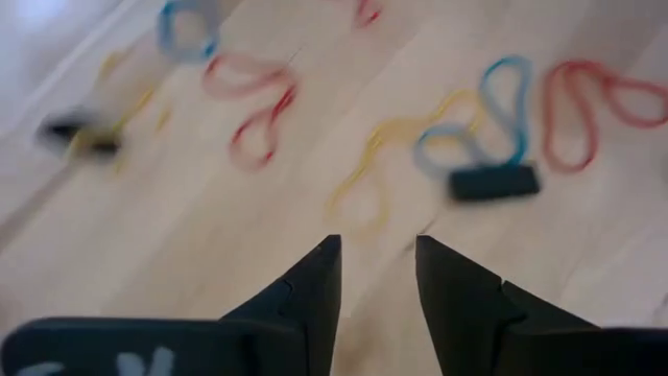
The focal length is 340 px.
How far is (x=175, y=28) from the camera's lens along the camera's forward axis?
289 mm

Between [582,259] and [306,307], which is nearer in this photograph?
[306,307]

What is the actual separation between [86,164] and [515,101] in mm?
333

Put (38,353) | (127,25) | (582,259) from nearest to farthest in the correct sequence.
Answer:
(38,353) < (582,259) < (127,25)

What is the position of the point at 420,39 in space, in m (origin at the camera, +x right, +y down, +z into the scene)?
(0.066, -0.120, 0.265)

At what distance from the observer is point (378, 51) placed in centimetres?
26.5

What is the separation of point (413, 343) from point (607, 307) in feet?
0.402

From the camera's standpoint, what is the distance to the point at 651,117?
23.3 centimetres

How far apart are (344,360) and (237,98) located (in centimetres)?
20.7

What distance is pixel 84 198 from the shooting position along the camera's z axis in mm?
260

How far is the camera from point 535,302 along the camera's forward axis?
63 mm

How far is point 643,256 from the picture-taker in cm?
21.3

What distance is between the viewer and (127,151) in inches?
10.46

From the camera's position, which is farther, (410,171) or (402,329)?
(410,171)

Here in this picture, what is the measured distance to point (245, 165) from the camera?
25.3cm

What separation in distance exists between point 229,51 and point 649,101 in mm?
317

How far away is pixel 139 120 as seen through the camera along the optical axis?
27.1cm

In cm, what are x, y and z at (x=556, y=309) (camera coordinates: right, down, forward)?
(4.1, 2.2, 6.2)

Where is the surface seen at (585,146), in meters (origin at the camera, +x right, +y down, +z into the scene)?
(0.173, -0.031, 0.233)

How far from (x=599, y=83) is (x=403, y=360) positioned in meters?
0.239

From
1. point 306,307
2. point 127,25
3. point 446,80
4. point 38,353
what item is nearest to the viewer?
point 38,353

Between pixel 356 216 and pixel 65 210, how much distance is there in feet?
0.739

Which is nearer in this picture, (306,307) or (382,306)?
(306,307)
